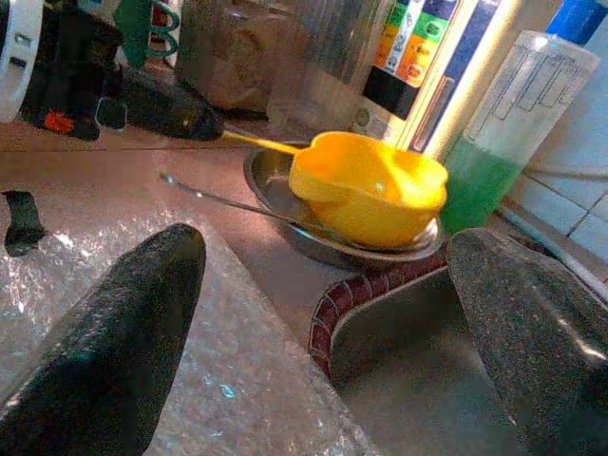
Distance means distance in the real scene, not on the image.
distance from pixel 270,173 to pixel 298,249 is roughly 8.4 cm
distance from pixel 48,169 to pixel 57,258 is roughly 11.4 cm
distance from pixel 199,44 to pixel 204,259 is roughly 36.6 cm
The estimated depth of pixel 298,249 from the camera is 26.7 cm.
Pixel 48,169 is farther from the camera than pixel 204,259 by 16.7 cm.
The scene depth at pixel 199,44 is 40.1 cm.
